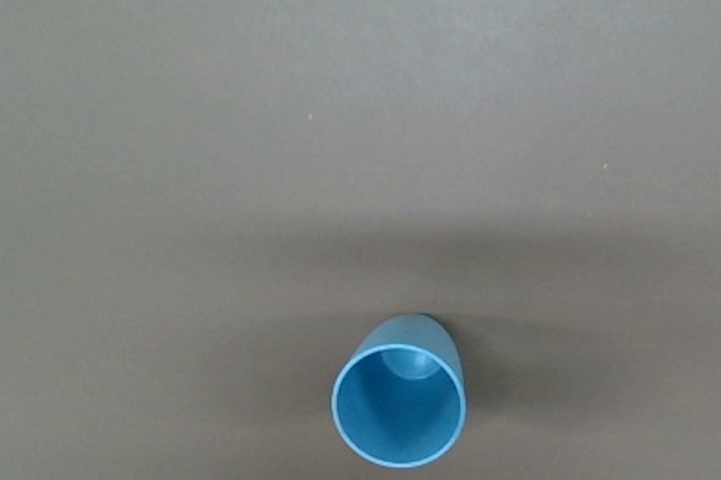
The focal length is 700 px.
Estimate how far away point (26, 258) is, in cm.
48.1
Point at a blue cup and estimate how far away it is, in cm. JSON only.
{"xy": [397, 404], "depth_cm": 49.7}
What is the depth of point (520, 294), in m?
0.49
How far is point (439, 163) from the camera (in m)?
0.46
